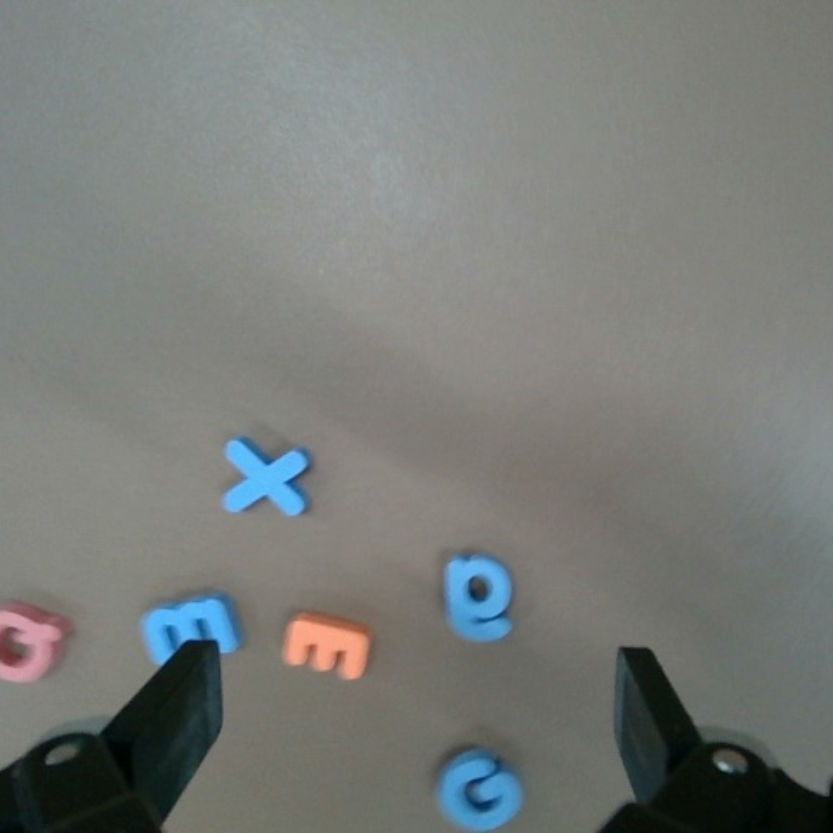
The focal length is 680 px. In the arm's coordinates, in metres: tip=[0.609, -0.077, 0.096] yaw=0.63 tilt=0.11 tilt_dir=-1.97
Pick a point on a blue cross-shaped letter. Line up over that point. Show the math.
Blue cross-shaped letter: at (269, 478)
Spot straight below the gripper: (459, 545)
Error right in the image ≈ -0.072 m
Error up in the image ≈ 0.028 m
Image right, in the arm's axes = (cos(yaw), sin(yaw)) = (cos(0.63), sin(0.63)) = (0.808, 0.589)
Image up, in the arm's axes = (-sin(yaw), cos(yaw)) = (-0.589, 0.808)
Move = error right × image right + error up × image up = -0.072 × (0.808, 0.589) + 0.028 × (-0.589, 0.808) = (-0.075, -0.020) m
New position = tip + move = (0.609, -0.077) + (-0.075, -0.020) = (0.534, -0.097) m
Distance to move = √((-0.075)² + (-0.020)²) = 0.078 m
Lined up already (within 0.02 m)? 0.078 ≥ 0.02, so no
